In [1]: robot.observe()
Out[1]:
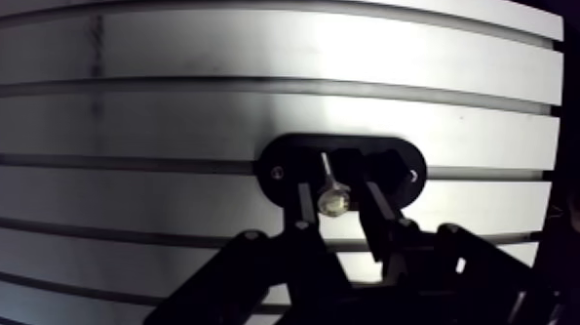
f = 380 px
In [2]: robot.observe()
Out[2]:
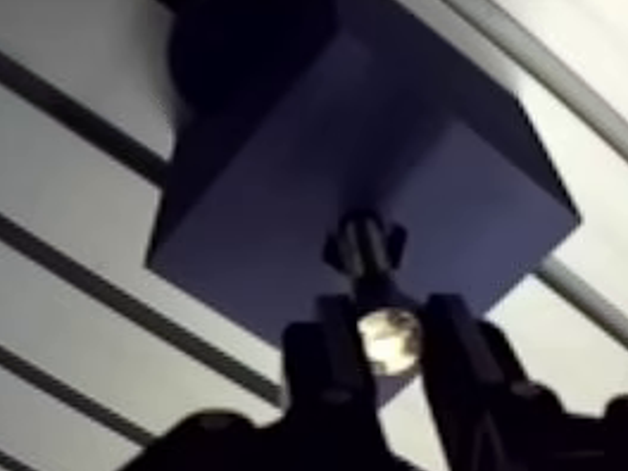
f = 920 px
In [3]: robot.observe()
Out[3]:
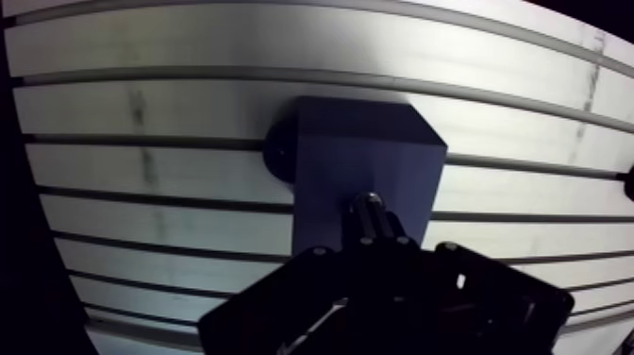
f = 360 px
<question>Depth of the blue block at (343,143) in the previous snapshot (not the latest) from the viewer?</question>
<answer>19.7 cm</answer>
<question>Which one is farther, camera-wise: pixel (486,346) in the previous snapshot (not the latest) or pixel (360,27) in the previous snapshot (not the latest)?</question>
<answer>pixel (360,27) in the previous snapshot (not the latest)</answer>
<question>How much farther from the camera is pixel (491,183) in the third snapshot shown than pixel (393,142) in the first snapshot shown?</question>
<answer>3.7 cm</answer>
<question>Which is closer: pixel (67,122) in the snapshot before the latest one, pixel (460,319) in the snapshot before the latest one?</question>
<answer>pixel (460,319) in the snapshot before the latest one</answer>
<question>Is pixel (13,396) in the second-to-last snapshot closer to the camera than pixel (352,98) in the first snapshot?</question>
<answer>no</answer>
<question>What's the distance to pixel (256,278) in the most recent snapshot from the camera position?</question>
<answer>30.5 cm</answer>
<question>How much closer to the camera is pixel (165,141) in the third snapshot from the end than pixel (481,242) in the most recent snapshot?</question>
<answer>6.8 cm</answer>
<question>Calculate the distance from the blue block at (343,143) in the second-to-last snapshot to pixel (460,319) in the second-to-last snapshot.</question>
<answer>5.1 cm</answer>
